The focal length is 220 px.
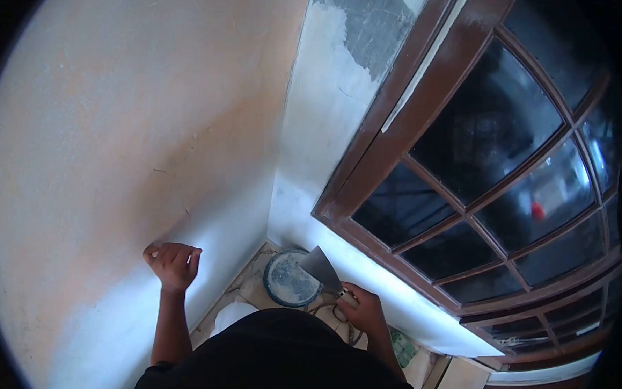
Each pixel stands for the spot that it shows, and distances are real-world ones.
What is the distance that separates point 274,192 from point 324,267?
46.7cm

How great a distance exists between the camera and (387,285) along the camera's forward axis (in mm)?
858

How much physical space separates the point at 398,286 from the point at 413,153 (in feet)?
2.015

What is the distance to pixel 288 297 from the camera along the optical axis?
976 millimetres

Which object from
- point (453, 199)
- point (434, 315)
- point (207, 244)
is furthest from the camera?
point (434, 315)

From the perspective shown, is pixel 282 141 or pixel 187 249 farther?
pixel 282 141

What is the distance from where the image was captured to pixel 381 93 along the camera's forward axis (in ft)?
1.190

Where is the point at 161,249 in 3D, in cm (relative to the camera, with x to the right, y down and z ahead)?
(-28.8, 10.3, 33.1)

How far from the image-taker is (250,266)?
1.341 meters

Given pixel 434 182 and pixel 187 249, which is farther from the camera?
pixel 434 182

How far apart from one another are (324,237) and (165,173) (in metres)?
0.728

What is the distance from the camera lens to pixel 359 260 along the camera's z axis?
0.857 meters

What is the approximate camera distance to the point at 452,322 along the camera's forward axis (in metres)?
0.743

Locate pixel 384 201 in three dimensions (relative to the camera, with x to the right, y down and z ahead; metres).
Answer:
(0.260, 0.025, 0.735)

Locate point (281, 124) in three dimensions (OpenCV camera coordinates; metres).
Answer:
(-0.079, -0.187, 0.554)

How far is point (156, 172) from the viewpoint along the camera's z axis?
25.8cm

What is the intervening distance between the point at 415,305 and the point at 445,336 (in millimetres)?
438

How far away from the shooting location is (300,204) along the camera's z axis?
83.2 cm

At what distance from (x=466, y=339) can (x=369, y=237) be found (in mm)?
909

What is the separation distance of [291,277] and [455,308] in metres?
0.821

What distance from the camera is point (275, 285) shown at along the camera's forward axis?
1000 millimetres

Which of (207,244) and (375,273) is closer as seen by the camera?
(207,244)

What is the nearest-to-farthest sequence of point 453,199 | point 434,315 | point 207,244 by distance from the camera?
point 453,199, point 207,244, point 434,315
